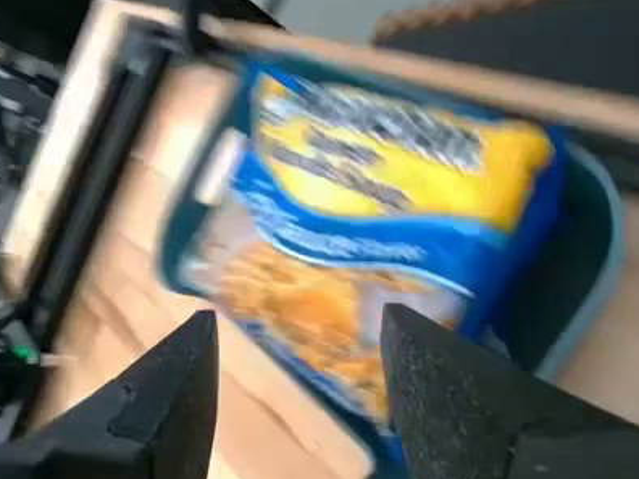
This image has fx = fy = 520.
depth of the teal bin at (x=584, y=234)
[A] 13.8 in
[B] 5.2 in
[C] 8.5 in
[C] 8.5 in
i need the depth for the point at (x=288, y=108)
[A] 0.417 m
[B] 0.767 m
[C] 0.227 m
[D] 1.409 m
[C] 0.227 m
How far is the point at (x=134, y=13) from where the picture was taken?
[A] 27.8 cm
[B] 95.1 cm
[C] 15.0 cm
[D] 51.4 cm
[D] 51.4 cm
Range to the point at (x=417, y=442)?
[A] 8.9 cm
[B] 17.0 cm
[A] 8.9 cm
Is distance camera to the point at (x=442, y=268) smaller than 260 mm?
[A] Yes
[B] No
[A] Yes
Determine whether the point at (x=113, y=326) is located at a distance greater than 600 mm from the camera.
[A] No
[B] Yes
[A] No
